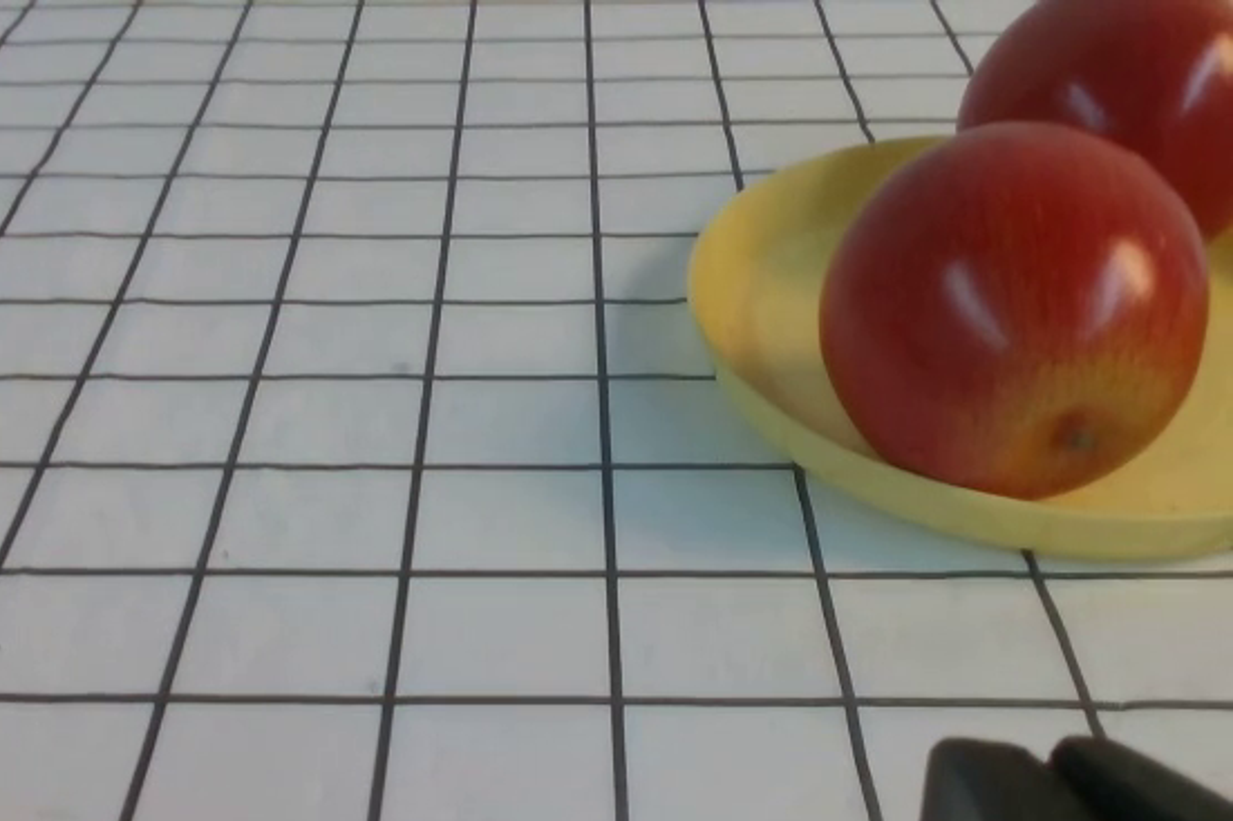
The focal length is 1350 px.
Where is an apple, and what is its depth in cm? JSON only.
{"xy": [1017, 300], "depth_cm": 27.4}
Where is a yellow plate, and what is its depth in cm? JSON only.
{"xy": [764, 256], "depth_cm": 39.9}
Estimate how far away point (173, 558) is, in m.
0.318
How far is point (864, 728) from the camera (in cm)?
27.4
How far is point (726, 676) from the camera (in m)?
0.285
